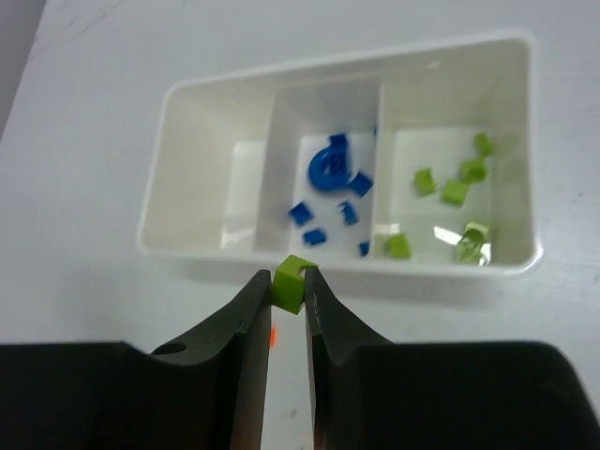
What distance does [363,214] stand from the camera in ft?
1.013

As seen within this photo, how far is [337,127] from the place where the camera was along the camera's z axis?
0.329 meters

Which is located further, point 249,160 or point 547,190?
point 249,160

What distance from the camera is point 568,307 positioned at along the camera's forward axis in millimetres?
248

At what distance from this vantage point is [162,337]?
0.364 meters

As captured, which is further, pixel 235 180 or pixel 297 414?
pixel 235 180

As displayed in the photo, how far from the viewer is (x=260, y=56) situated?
0.396m

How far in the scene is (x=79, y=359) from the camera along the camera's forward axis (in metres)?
0.033

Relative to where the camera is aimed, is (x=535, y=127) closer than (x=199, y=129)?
Yes

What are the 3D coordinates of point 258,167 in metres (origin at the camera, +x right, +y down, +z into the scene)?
(-0.043, -0.059, 0.363)

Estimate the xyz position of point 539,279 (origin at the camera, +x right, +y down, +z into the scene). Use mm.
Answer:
(167, 37, 258)

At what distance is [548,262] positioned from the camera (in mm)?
258

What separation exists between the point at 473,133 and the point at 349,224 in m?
0.122

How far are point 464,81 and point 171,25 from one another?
14.99 inches

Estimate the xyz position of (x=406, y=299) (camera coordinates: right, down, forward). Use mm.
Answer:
(81, 56, 288)

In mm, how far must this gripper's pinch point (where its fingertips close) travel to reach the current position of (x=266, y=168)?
151

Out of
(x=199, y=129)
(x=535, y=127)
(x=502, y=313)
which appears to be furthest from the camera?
(x=199, y=129)

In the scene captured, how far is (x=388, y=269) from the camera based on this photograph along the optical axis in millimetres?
206

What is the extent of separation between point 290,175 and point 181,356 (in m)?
0.294

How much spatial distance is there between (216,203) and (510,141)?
0.249 metres

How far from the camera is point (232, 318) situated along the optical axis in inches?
3.63

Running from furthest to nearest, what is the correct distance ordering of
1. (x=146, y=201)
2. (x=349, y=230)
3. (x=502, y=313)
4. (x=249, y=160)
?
(x=249, y=160)
(x=349, y=230)
(x=146, y=201)
(x=502, y=313)

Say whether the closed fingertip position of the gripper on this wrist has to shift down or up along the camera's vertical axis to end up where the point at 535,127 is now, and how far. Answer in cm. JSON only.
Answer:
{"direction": "up", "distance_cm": 7.2}

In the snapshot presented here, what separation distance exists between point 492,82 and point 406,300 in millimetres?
165

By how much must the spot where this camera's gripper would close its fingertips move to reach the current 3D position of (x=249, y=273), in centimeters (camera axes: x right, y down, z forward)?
(-4.3, 2.3, 19.4)

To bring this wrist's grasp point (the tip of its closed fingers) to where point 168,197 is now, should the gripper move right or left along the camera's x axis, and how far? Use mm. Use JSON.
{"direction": "left", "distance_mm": 104}

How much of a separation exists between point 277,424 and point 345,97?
0.268 metres
